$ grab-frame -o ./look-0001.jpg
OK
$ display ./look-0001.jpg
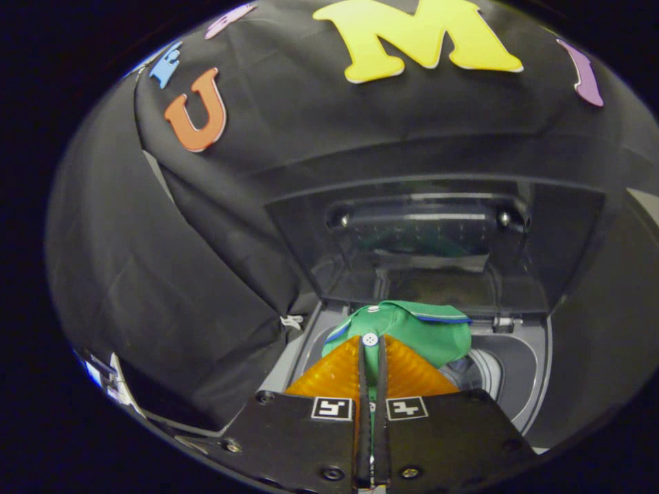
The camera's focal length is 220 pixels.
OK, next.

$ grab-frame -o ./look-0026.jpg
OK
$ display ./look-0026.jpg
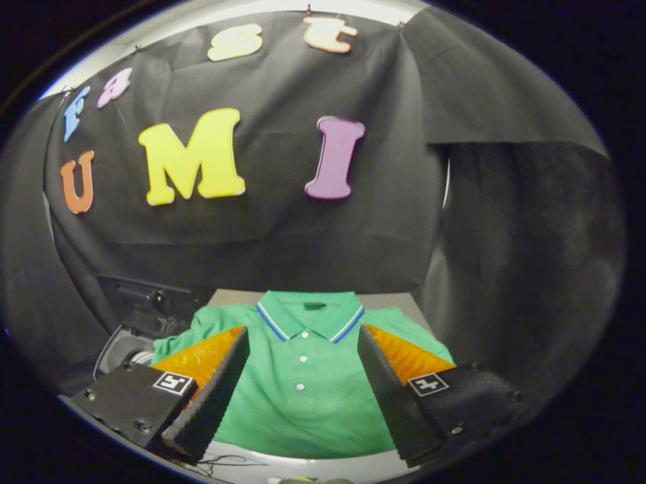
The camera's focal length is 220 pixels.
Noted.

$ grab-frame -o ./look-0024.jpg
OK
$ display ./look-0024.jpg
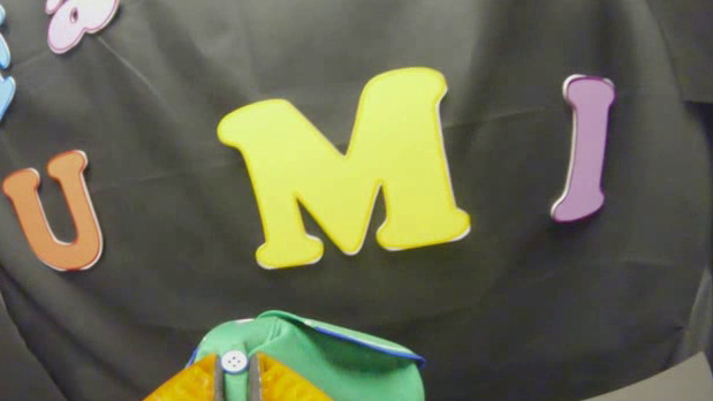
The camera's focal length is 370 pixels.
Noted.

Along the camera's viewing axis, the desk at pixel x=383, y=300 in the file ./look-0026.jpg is 33.5 cm out.
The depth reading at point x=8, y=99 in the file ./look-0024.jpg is 52.9 cm.
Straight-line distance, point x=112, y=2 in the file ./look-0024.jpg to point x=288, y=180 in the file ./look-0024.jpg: 51.9 cm.
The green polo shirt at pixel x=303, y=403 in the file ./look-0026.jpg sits 14.5 cm from the camera.
